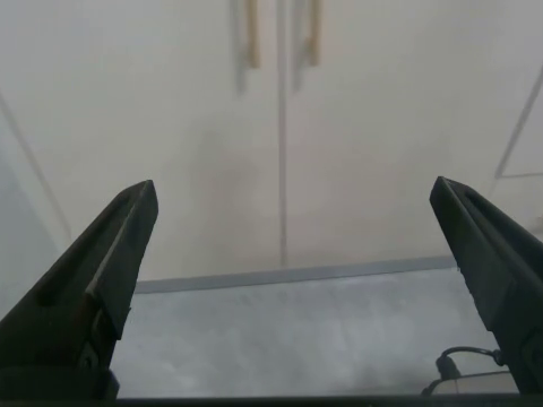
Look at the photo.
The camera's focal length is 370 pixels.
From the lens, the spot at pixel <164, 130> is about 56.8 centimeters away.
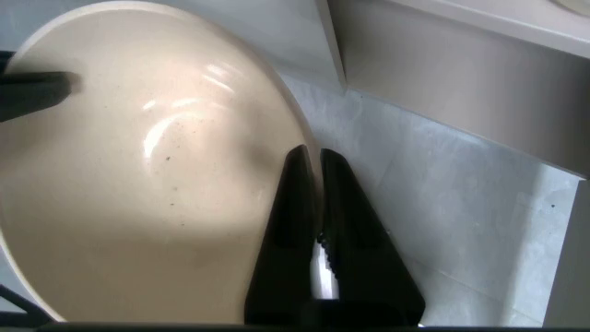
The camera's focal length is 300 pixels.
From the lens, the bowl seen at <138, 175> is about 18.5 centimeters away.
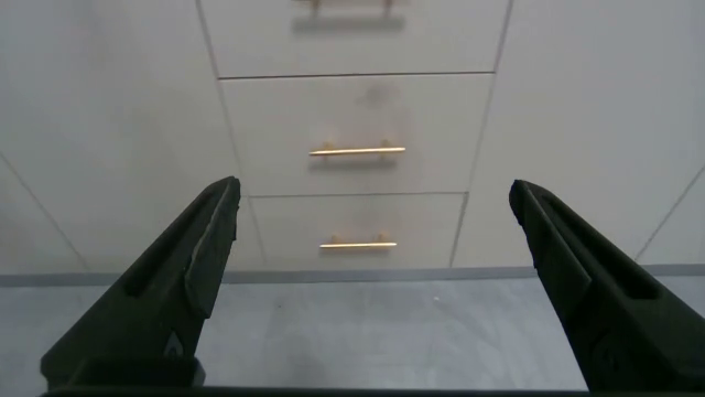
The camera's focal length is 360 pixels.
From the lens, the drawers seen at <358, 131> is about 59.7 centimeters away.
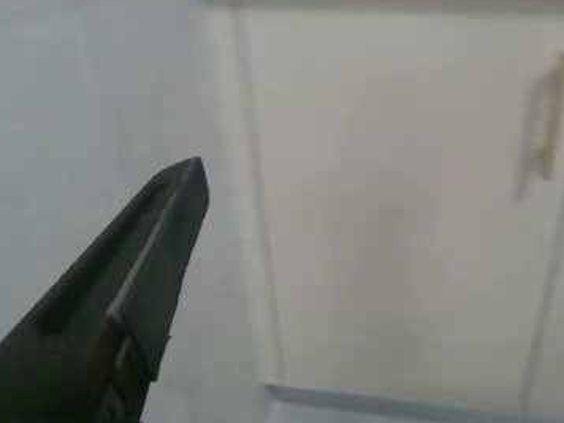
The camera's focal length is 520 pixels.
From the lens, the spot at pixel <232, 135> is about 67.8 centimeters away.
